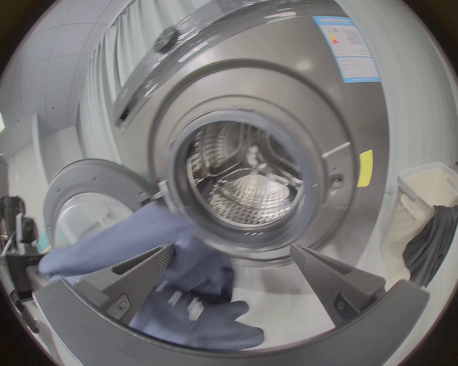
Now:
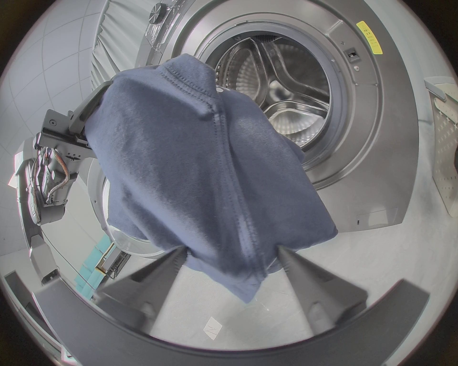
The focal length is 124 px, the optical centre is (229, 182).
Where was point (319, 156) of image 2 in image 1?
[273, 246]
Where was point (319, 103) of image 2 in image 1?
[289, 176]
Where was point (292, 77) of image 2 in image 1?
[273, 149]
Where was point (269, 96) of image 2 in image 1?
[245, 158]
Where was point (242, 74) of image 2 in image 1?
[227, 128]
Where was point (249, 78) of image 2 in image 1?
[233, 135]
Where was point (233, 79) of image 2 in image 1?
[217, 129]
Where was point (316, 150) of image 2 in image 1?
[272, 242]
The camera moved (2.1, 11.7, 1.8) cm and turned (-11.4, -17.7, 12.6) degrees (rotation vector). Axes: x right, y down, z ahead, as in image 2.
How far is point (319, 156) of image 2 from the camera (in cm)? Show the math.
In image 1: (273, 246)
Lens distortion: too large to triangulate
Depth ≈ 21.0 cm
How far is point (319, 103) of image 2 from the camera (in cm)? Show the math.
In image 1: (289, 176)
Lens distortion: too large to triangulate
Depth ≈ 33.6 cm
